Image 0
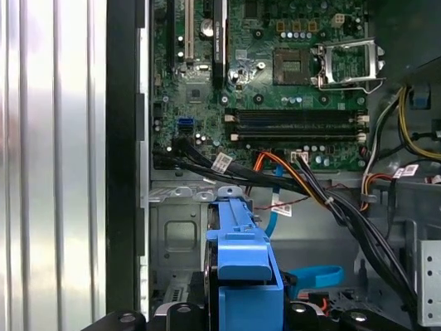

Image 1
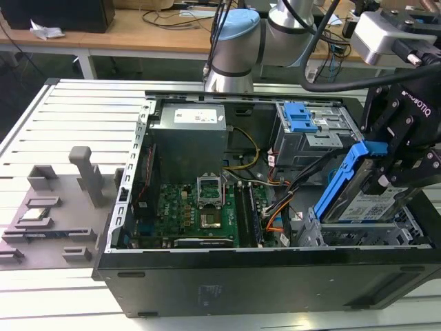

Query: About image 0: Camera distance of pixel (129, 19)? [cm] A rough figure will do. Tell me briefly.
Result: Estimated at 21 cm.
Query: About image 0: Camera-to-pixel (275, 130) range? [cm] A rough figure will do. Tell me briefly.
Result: Somewhere near 36 cm.
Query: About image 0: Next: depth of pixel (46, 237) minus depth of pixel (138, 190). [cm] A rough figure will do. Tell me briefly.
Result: 17 cm behind.
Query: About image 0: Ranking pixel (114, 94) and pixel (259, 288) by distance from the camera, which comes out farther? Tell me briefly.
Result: Looks like pixel (114, 94).
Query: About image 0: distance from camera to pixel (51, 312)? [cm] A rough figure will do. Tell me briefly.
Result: Roughly 39 cm from the viewpoint.
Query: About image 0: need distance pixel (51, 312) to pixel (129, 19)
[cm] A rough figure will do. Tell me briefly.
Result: Roughly 35 cm in a straight line.
